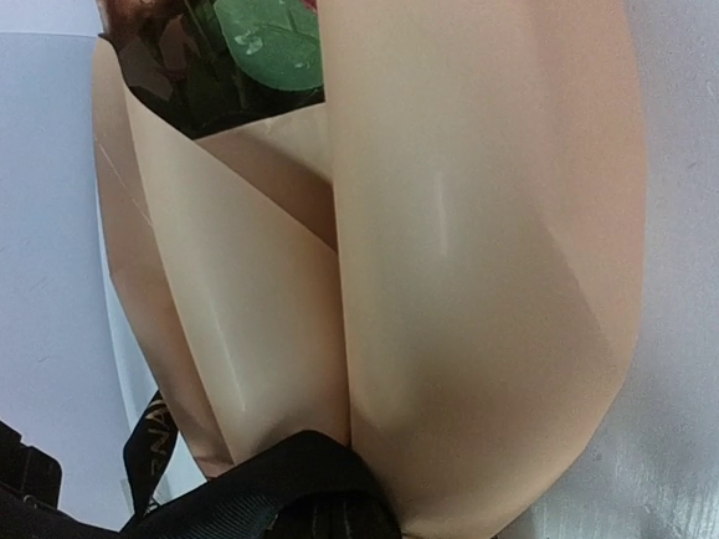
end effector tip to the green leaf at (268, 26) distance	11.5 cm
